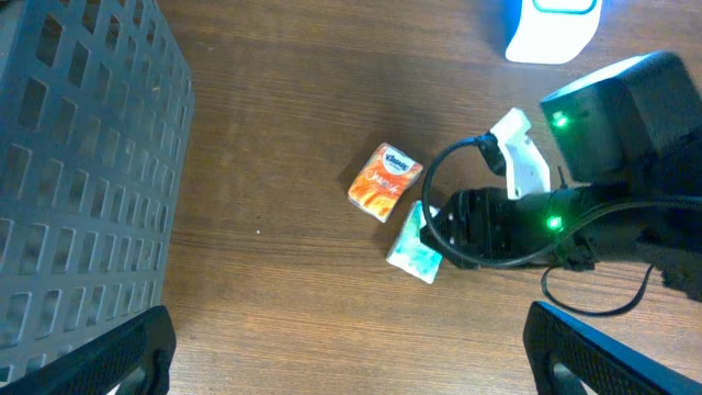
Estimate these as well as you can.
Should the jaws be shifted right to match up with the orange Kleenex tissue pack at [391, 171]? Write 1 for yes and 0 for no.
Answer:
1
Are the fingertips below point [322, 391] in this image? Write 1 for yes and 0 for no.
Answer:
0
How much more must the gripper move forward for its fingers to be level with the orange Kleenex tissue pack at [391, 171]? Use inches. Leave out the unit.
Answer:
11.9
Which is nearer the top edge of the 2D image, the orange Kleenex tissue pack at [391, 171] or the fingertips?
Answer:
the orange Kleenex tissue pack at [391, 171]
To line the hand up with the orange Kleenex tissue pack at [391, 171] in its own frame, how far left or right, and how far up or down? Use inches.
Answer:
right by 1.7 / down by 3.0
